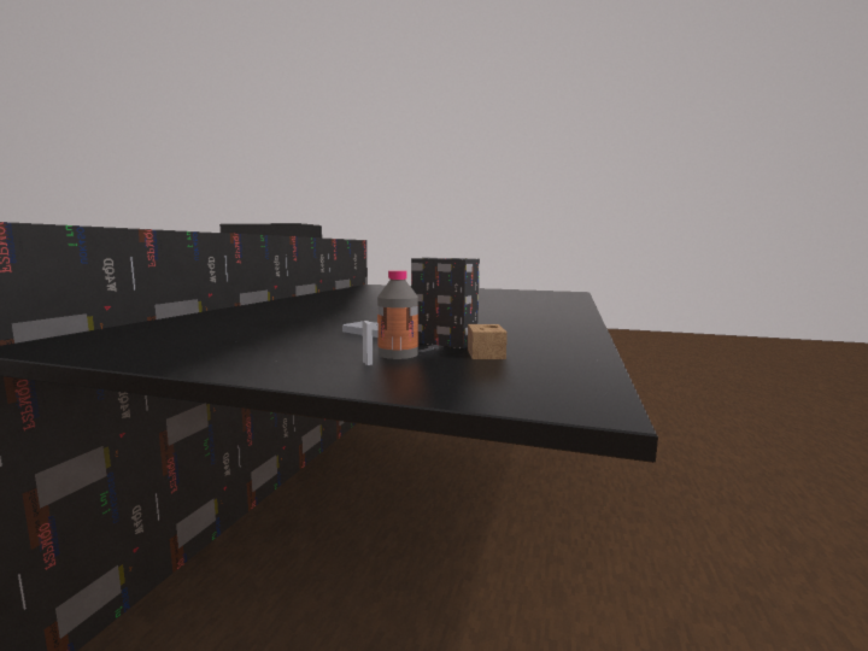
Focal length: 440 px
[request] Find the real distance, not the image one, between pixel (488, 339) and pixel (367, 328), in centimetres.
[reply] 19.7 cm
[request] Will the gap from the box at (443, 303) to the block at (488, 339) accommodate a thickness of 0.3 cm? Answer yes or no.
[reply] yes
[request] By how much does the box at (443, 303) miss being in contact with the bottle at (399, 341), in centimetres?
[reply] 5.8 cm
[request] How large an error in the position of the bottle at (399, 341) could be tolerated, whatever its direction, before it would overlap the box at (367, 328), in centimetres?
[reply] 3.6 cm
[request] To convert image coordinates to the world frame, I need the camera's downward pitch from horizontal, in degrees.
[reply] 10°
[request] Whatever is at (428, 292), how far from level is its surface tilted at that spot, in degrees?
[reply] 90°
